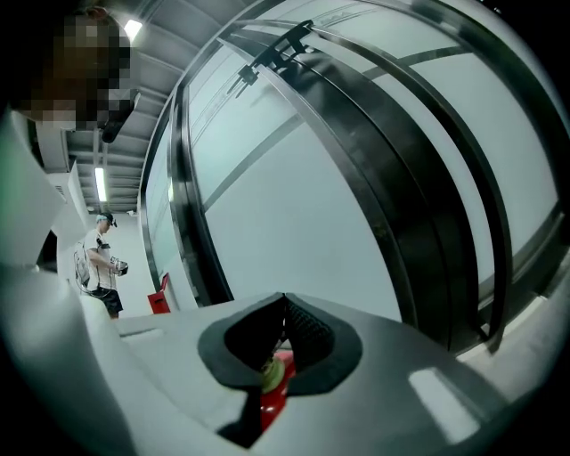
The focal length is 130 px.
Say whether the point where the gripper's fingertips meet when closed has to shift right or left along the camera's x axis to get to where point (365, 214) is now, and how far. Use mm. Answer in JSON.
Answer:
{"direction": "right", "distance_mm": 134}

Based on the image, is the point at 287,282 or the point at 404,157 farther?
the point at 287,282

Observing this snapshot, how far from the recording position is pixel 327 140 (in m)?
0.217

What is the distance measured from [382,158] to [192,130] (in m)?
1.068

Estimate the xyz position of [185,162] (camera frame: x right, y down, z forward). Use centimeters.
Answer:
(-62.7, -40.1, 67.5)

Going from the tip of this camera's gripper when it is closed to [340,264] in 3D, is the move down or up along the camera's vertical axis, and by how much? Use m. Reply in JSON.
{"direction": "down", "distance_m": 0.038}

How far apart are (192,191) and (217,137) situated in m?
0.306

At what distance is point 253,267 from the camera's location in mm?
455

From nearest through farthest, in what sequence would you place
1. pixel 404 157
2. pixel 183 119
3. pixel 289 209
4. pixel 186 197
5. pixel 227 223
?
pixel 404 157
pixel 289 209
pixel 227 223
pixel 186 197
pixel 183 119

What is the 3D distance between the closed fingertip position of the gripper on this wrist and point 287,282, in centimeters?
30.6

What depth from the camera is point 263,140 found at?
1.340 ft

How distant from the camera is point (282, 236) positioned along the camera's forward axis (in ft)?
1.274

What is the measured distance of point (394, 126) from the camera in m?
0.219

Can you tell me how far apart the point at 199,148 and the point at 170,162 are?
22.6 centimetres

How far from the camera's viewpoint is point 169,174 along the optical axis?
2.065 ft

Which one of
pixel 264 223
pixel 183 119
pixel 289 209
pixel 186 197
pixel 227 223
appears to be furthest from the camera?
pixel 183 119

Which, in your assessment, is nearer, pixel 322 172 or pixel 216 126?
pixel 322 172

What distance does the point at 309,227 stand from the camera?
0.347 metres

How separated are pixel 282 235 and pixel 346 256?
18.3 cm

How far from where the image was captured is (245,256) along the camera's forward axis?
18.52 inches

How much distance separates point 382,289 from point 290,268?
245 mm

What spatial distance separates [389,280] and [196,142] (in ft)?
3.513

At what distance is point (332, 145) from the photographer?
0.214 meters

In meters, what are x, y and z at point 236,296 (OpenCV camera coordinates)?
(-0.214, 0.295, 0.517)

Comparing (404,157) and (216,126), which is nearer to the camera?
(404,157)

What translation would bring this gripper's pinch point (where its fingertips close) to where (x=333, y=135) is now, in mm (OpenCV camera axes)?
(95, -224, 111)

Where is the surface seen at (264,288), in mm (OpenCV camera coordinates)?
(-74, 210, 436)
